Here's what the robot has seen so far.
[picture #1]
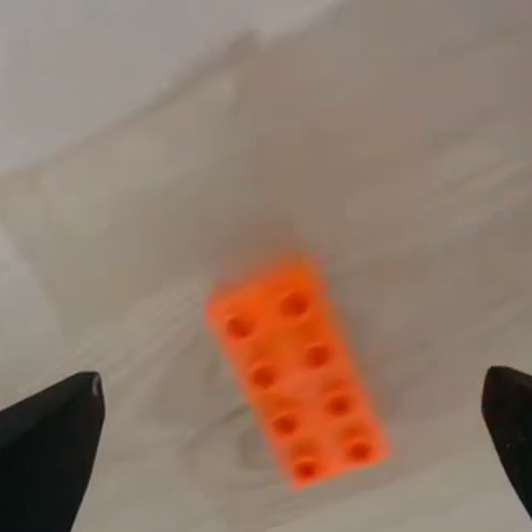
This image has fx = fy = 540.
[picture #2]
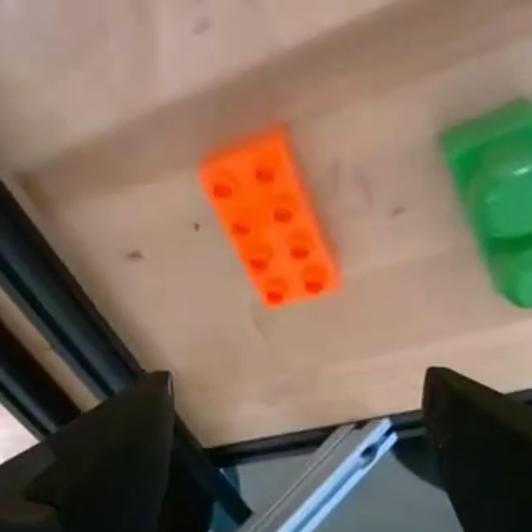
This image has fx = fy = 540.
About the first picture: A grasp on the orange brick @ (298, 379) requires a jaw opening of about 32mm.
